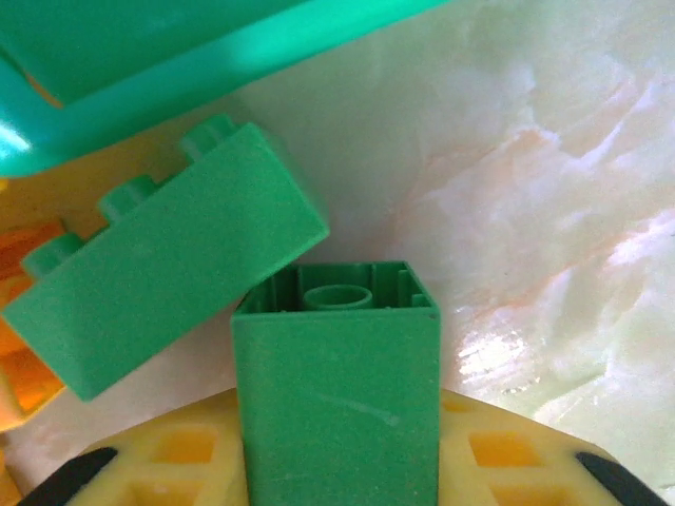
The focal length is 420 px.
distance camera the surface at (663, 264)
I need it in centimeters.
9.5 centimeters
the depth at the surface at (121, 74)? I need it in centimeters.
5.1 centimeters
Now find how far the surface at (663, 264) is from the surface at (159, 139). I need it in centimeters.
11.7 centimeters
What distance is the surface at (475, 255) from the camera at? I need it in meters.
0.094 meters
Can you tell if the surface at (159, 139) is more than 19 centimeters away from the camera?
No
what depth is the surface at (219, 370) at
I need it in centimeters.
9.8 centimeters
